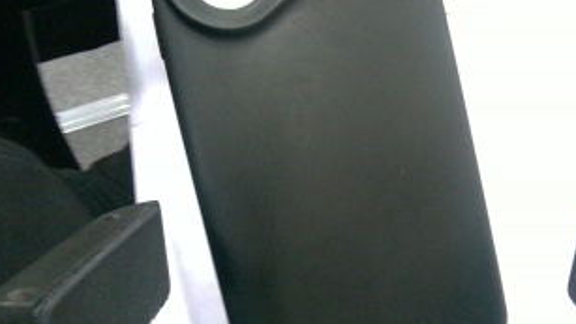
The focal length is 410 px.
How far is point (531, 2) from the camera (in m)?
0.327
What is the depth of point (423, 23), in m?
0.106
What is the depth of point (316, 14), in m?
0.101
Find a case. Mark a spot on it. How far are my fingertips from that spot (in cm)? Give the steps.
Where the fingertips would meet: at (361, 218), depth ≈ 11.2 cm
Case: at (336, 186), depth ≈ 10.1 cm
Ahead = object depth − fingertip depth = 10.1 − 11.2 = -1.1 cm
Right of the fingertips ≈ -0.7 cm
Down from the fingertips ≈ -0.9 cm
Total distance = √(ahead² + right² + down²) = √((-1.1)² + (-0.7)² + (-0.9)²) = 1.6 cm
